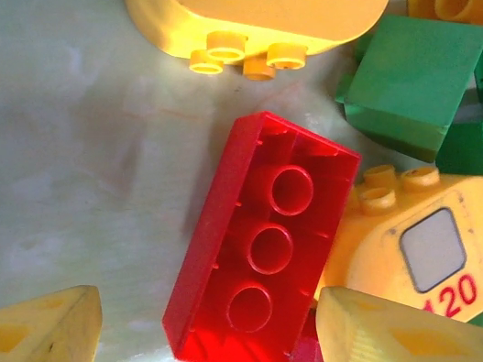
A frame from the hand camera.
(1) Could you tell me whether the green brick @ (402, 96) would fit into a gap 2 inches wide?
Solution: yes
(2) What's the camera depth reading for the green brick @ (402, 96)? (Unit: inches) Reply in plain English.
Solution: About 4.0 inches from the camera.
